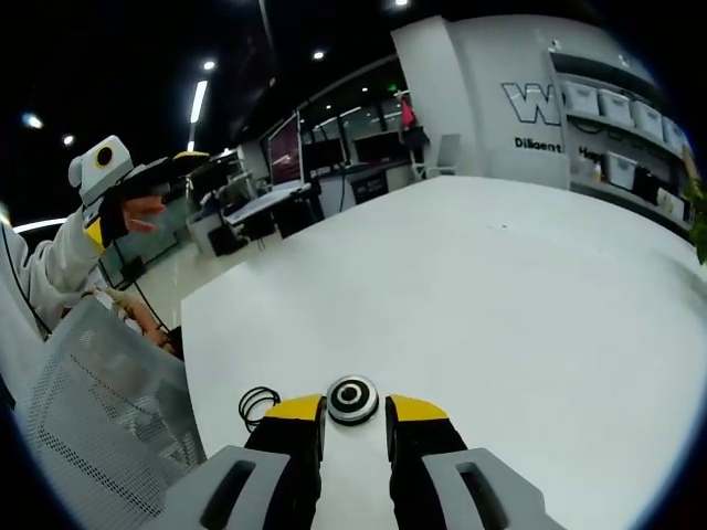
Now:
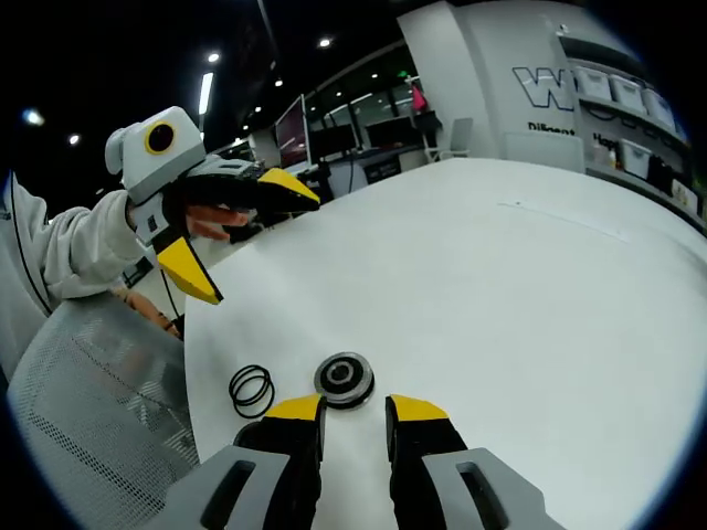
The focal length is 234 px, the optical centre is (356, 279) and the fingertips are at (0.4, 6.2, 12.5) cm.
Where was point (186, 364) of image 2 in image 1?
[188, 382]
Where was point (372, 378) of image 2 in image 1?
[377, 398]
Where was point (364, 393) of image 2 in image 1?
[370, 412]
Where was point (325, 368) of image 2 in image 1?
[335, 389]
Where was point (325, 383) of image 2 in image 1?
[335, 402]
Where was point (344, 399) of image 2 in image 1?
[352, 417]
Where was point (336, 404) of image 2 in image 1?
[344, 421]
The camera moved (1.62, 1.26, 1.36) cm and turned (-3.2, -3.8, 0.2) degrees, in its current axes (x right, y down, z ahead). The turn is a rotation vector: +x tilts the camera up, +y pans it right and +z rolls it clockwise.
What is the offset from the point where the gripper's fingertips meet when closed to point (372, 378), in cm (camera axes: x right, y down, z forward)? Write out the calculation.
In image 1: (377, 398)
Lens distortion: small
Corrected for the turn = (377, 398) rotated by (3.2, 3.8, -0.2) degrees = (392, 383)
Shift in x = 392 - 372 = 20 px
Pixels from centre = 392 - 356 = 36 px
Depth = (focal length * move right - pixels from centre * move ahead) / shift = (234 * 1.62 - 36 * 1.36) / 20 = (379.08 - 48.96) / 20 = 330.12 / 20 = 16.5 cm
Right of the camera: about 1.2 cm
Down from the camera: about 7.5 cm
Offset = (right, down, depth) - fingertips = (1.2, 7.5, 16.5) - (0.4, 6.2, 12.5) = (0.8, 1.3, 4.0) cm
Would closing now pinch that exact spot? no
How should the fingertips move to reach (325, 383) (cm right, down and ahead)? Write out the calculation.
In image 1: (335, 402)
Lens distortion: small
Corrected for the turn = (335, 402) rotated by (3.2, 3.8, -0.2) degrees = (351, 385)
Shift in x = 351 - 325 = 26 px
Pixels from centre = 351 - 356 = -5 px
Depth = (focal length * move right - pixels from centre * move ahead) / shift = (234 * 1.62 - (-5) * 1.36) / 26 = (379.08 - (-6.8)) / 26 = 385.88 / 26 = 14.8 cm
Right of the camera: about -2.1 cm
Down from the camera: about 7.1 cm
Offset = (right, down, depth) - fingertips = (-2.1, 7.1, 14.8) - (0.4, 6.2, 12.5) = (-2.5, 0.9, 2.3) cm
Would closing now pinch that exact spot? no
